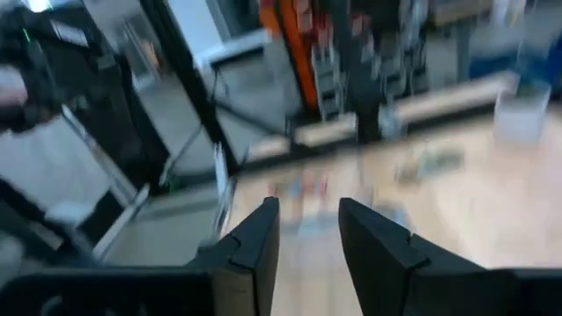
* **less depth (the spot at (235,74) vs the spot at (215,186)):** spot at (215,186)
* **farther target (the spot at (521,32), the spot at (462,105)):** spot at (521,32)
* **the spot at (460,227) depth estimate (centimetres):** 42.5
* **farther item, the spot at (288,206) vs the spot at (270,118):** spot at (270,118)
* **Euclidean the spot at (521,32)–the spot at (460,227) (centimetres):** 363.2
